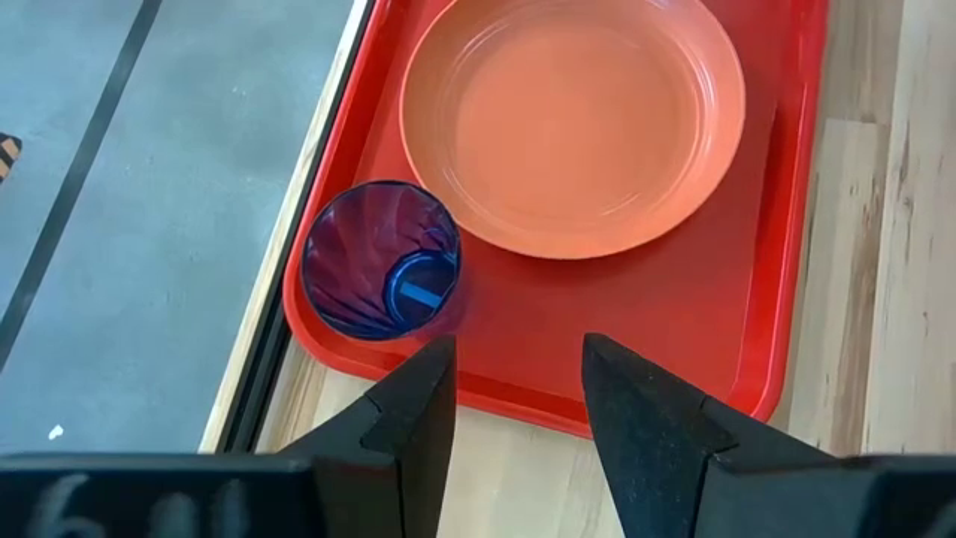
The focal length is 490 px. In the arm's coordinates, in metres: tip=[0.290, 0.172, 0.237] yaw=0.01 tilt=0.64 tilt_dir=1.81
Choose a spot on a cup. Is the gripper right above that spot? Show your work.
Cup: pixel (380, 280)
Spot straight below the gripper: (556, 392)
Error right in the picture ≈ -0.126 m
Error up in the picture ≈ 0.083 m
Picture right, in the arm's axes = (cos(yaw), sin(yaw)) = (cos(0.01), sin(0.01)) = (1.000, 0.010)
Picture up, in the arm's axes = (-sin(yaw), cos(yaw)) = (-0.010, 1.000)
Move = error right × picture right + error up × picture up = -0.126 × (1.000, 0.010) + 0.083 × (-0.010, 1.000) = (-0.127, 0.082) m
Goal = tip + move = (0.290, 0.172) + (-0.127, 0.082) = (0.163, 0.254) m
Length of the move = √((-0.127)² + 0.082²) = 0.151 m
Lined up (within 0.02 m)? 0.151 ≥ 0.02, so no
